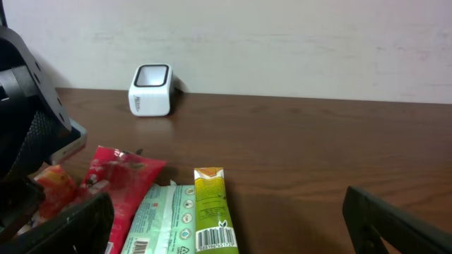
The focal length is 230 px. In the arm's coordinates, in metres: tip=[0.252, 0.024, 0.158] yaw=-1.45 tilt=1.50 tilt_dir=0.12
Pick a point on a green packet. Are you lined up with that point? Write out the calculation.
Green packet: at (215, 240)
Where the gripper would land, going straight down: below the image
Error right in the image: about -0.009 m
Error up in the image: about 0.059 m
Image right, in the arm's axes = (cos(yaw), sin(yaw)) = (cos(-1.45), sin(-1.45)) = (0.121, -0.993)
Image up, in the arm's axes = (-sin(yaw), cos(yaw)) = (0.993, 0.121)
Move = error right * image right + error up * image up = -0.009 * (0.121, -0.993) + 0.059 * (0.993, 0.121) = (0.057, 0.016) m
Goal = tip + move = (0.252, 0.024) + (0.057, 0.016) = (0.309, 0.040) m
Length of the move = sqrt(0.057^2 + 0.016^2) = 0.059 m
Lined up (within 0.02 m)? 0.059 >= 0.02, so no
